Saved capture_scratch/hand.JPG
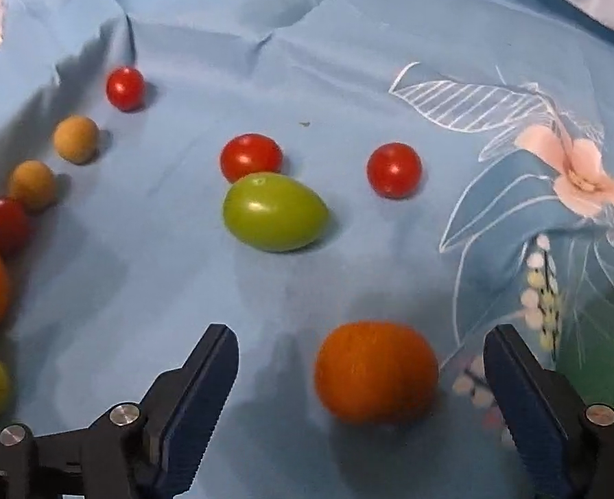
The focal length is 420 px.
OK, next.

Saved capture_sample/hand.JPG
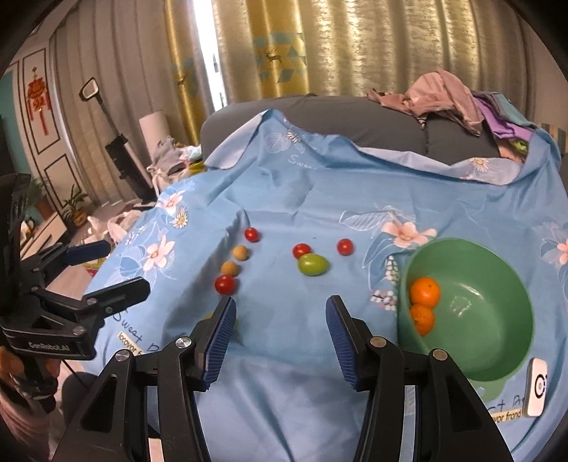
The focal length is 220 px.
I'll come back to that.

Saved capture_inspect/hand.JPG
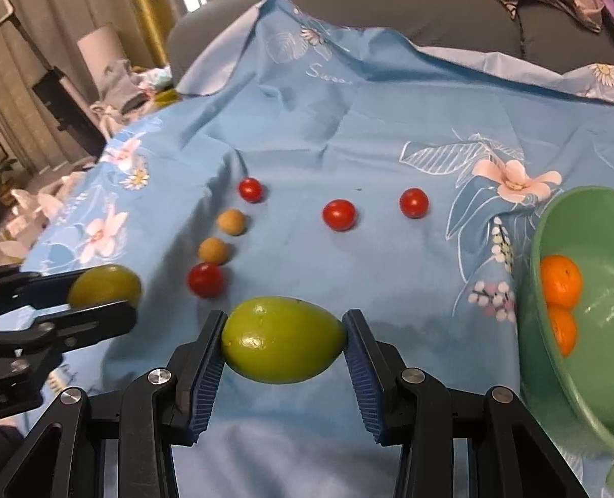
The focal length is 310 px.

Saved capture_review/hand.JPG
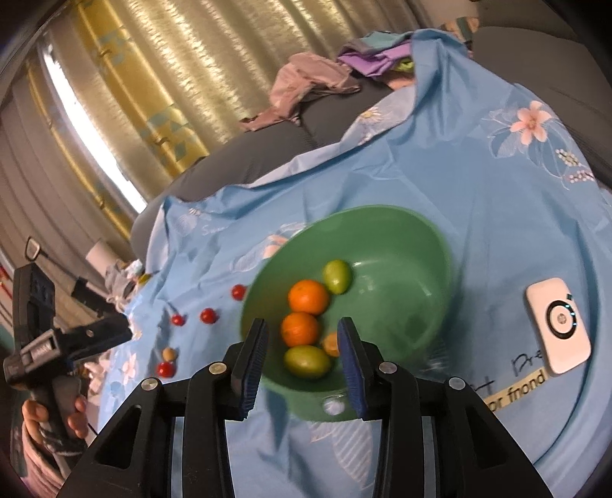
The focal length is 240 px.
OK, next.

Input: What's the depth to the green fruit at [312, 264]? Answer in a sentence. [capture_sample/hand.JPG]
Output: From the look of it, the green fruit at [312, 264] is 314 mm from the camera.
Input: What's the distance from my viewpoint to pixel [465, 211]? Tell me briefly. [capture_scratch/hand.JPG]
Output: Looking through the camera, pixel [465, 211] is about 198 mm away.
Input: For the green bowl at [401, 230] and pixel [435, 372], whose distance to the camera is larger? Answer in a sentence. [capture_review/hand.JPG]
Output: As for the green bowl at [401, 230] and pixel [435, 372], the farther away is the green bowl at [401, 230].
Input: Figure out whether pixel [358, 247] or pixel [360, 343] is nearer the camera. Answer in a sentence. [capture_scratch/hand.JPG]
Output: Of pixel [360, 343] and pixel [358, 247], the lower depth value goes to pixel [360, 343].
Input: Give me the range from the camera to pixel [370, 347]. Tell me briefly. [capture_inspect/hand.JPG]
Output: The camera sees pixel [370, 347] at a depth of 94 mm.
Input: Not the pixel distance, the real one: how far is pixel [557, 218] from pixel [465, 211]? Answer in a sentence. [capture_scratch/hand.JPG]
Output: The actual distance between pixel [557, 218] and pixel [465, 211] is close to 48 mm.
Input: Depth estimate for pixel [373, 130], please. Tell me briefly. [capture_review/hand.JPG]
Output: The depth at pixel [373, 130] is 494 mm.
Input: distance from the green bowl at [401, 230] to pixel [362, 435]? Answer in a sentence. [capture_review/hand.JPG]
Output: The 3D distance between the green bowl at [401, 230] and pixel [362, 435] comes to 200 mm.
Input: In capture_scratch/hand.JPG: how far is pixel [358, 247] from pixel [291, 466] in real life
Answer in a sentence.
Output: The actual distance between pixel [291, 466] and pixel [358, 247] is close to 101 mm.
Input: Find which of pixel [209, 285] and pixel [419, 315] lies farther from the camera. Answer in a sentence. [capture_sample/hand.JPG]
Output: Between pixel [209, 285] and pixel [419, 315], the more distant from the lens is pixel [209, 285].
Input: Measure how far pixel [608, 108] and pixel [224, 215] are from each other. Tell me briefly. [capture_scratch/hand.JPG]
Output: From pixel [608, 108] to pixel [224, 215] it is 310 mm.
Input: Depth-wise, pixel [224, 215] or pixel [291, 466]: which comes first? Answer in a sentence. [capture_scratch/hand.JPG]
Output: The nearer to the camera, of pixel [224, 215] and pixel [291, 466], is pixel [291, 466].
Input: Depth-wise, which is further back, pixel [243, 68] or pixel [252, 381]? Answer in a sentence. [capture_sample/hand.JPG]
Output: Out of pixel [243, 68] and pixel [252, 381], the one further from the camera is pixel [243, 68].
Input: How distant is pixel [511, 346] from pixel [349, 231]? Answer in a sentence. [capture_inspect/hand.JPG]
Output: Pixel [511, 346] lies at a distance from pixel [349, 231] of about 172 mm.
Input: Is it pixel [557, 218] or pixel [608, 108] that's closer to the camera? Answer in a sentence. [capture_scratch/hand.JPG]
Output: In the comparison between pixel [557, 218] and pixel [608, 108], the closer to the camera is pixel [557, 218].
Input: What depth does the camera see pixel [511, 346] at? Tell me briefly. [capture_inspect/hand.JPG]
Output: The depth at pixel [511, 346] is 153 mm.
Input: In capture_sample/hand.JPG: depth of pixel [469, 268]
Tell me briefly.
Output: From the lens, pixel [469, 268] is about 233 mm away.
